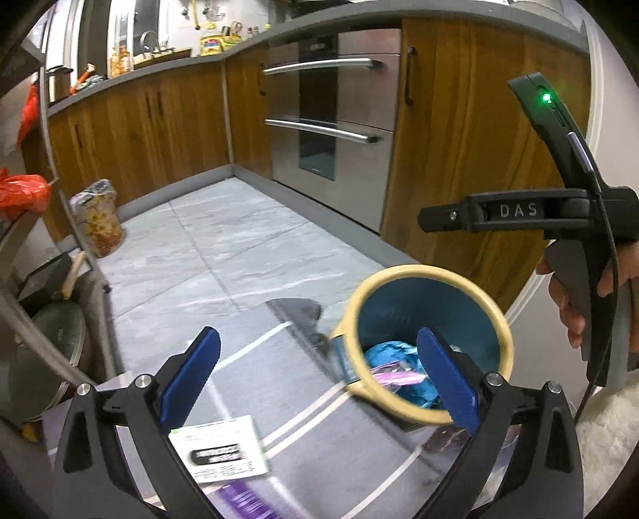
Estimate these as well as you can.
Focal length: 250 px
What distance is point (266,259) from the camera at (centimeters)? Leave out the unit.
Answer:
82.5
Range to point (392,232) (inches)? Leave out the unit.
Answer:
27.0
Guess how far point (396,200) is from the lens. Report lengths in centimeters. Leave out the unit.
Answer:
62.7
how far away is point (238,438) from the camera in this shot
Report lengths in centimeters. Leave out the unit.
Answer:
20.1
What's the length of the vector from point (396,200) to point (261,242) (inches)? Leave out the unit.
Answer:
20.1
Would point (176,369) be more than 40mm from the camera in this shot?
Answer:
yes
